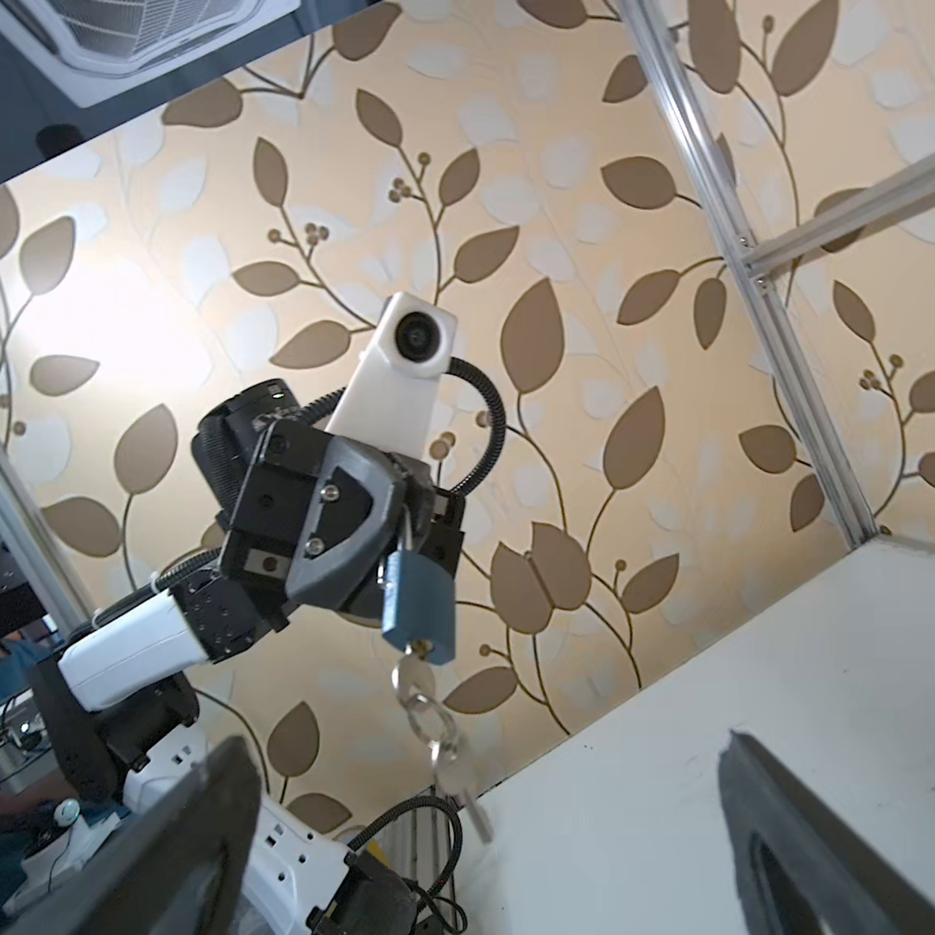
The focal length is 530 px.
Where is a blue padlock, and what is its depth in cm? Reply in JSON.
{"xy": [418, 603], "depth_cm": 15.2}
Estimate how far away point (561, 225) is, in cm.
76.9
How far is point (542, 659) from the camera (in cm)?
78.8
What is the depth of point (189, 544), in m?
0.717
